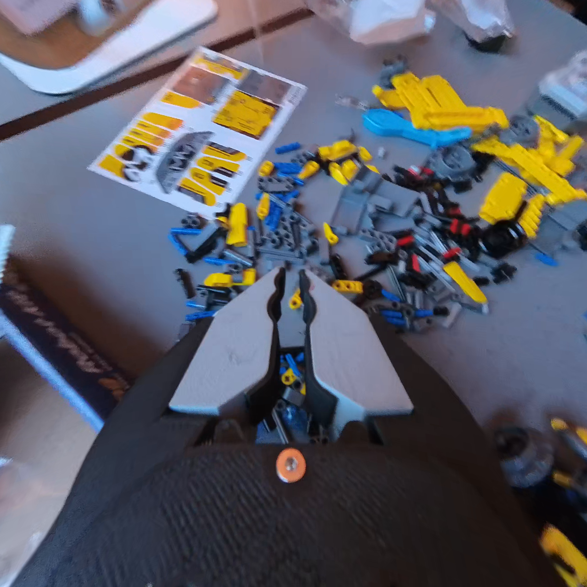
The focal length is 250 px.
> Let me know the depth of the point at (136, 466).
approximately 5.3cm
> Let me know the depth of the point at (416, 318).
approximately 19.1cm
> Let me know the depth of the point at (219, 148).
approximately 23.4cm
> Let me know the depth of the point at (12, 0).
approximately 14.7cm
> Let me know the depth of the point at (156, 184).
approximately 21.7cm
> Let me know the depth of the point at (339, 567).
approximately 3.8cm
